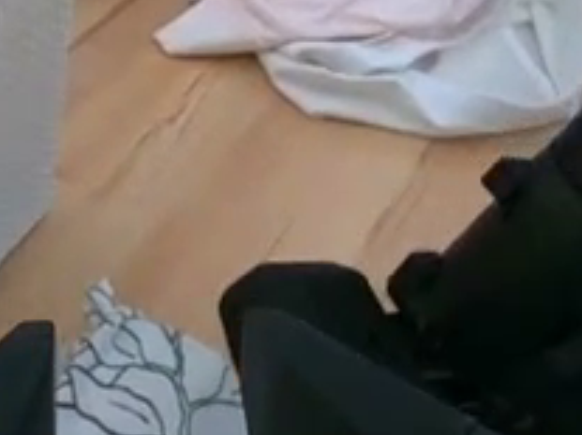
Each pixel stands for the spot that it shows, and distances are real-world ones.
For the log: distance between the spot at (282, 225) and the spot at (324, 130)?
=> around 77 mm
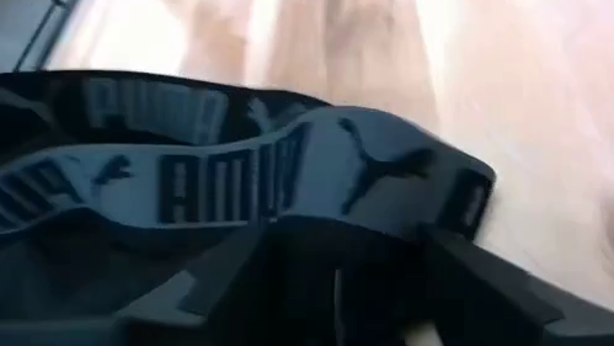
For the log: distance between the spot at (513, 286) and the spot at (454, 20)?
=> around 131 mm
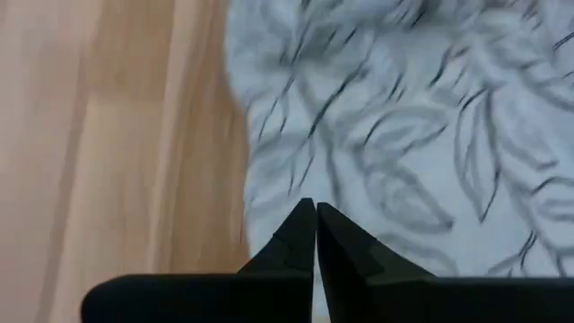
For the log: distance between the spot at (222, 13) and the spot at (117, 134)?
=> around 108 mm
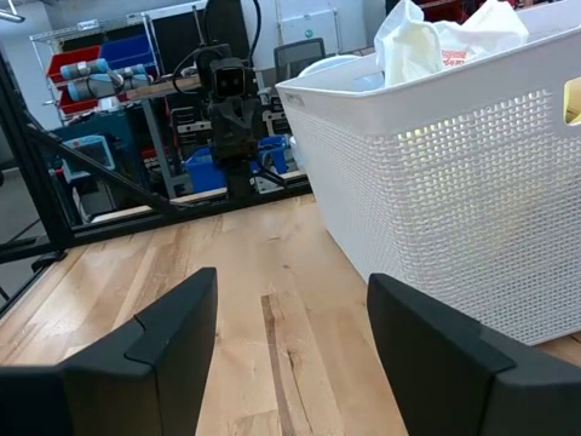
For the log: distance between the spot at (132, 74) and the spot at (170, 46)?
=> around 699 mm
